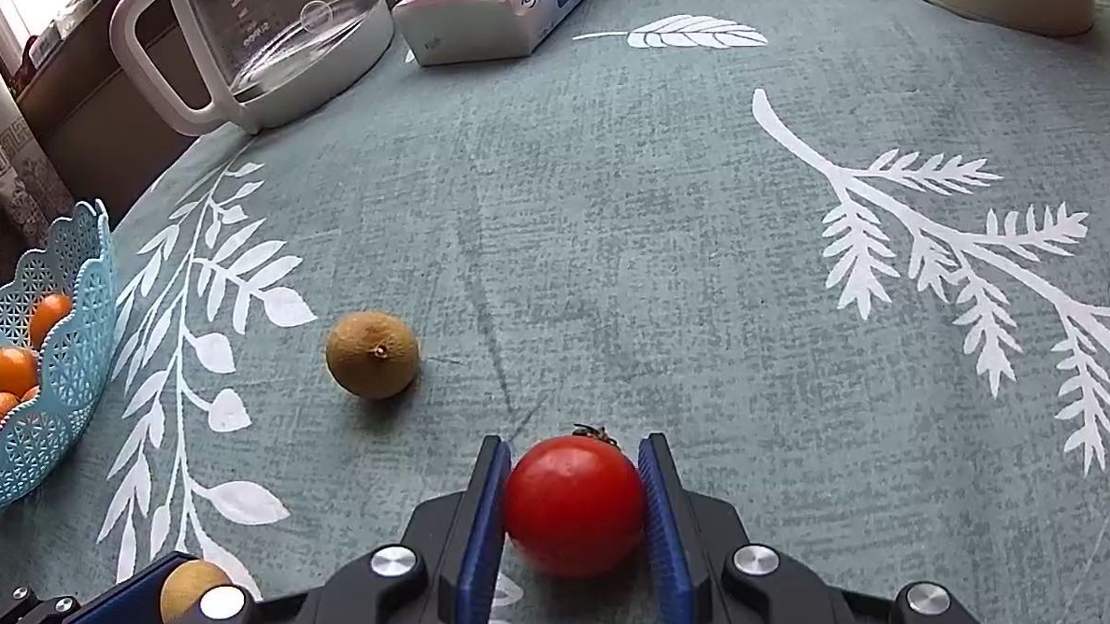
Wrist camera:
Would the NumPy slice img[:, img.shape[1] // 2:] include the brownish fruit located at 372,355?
no

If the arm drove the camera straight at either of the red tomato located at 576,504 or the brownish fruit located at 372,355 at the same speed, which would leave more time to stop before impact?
the brownish fruit

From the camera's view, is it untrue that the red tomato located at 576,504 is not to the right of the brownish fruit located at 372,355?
yes

